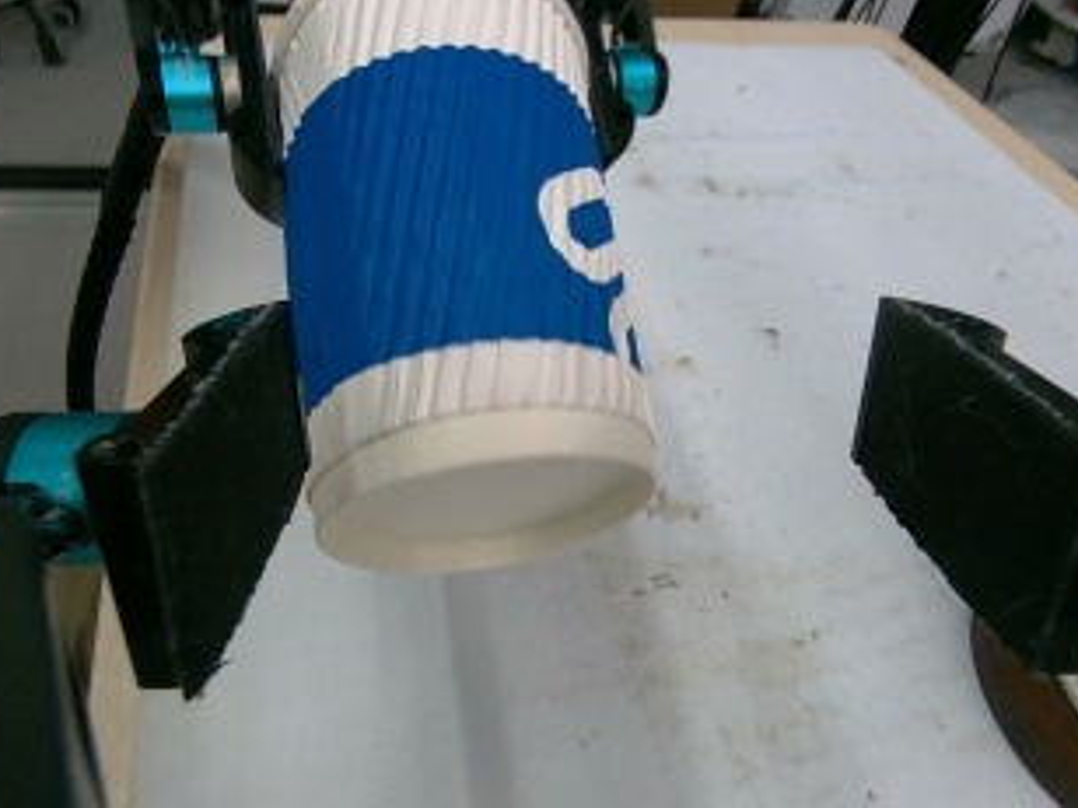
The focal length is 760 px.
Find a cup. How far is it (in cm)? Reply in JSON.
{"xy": [474, 386], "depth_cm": 10.2}
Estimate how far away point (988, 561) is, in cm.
7.8
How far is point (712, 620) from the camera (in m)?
0.247
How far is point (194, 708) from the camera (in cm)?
21.2
